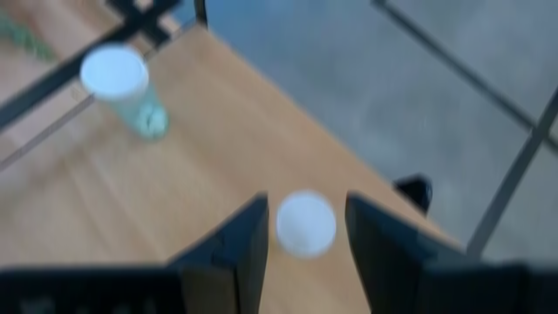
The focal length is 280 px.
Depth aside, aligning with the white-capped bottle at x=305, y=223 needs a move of 2 mm to the left and 13 mm down.
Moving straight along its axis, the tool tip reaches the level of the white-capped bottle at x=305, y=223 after 7 mm.
